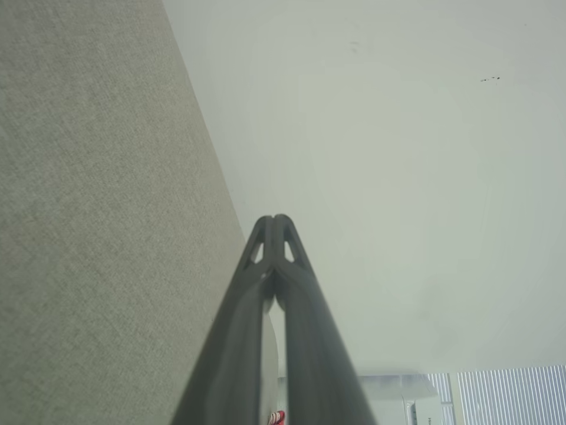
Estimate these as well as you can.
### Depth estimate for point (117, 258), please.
20.4 centimetres.

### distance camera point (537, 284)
87.1 centimetres.

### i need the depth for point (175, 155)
30.3 centimetres.

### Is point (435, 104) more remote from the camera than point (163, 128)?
Yes.

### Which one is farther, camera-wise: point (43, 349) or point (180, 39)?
Point (180, 39).

